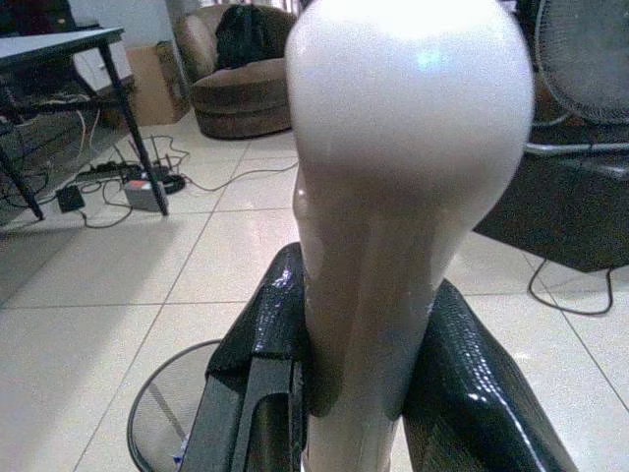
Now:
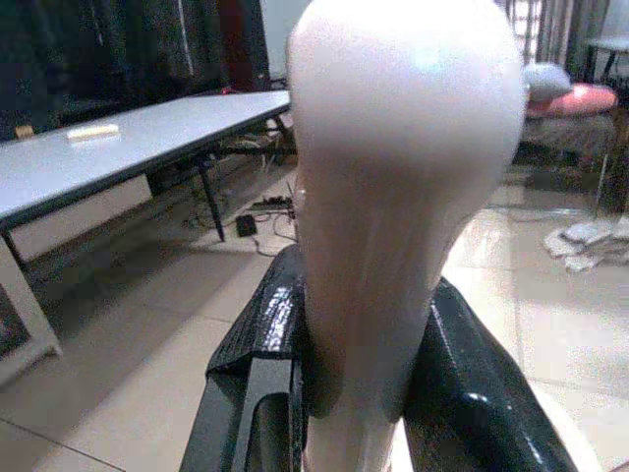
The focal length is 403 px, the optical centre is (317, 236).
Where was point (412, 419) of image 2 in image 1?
on the gripper
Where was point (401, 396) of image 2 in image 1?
on the gripper
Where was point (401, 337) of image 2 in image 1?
on the gripper
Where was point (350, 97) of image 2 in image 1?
moved
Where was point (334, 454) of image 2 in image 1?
on the gripper
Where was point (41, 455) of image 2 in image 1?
out of view
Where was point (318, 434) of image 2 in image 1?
on the gripper
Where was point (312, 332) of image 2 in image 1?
on the gripper
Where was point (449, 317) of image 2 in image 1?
on the gripper
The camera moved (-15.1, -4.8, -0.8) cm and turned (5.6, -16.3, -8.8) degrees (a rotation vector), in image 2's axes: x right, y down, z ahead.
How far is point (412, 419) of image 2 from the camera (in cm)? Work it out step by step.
In image 1: it moves with the camera, so can't triangulate
Depth by eye ~ 7.0 cm
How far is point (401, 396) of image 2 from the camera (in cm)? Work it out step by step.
In image 1: it moves with the camera, so can't triangulate
Depth by eye ~ 6.9 cm
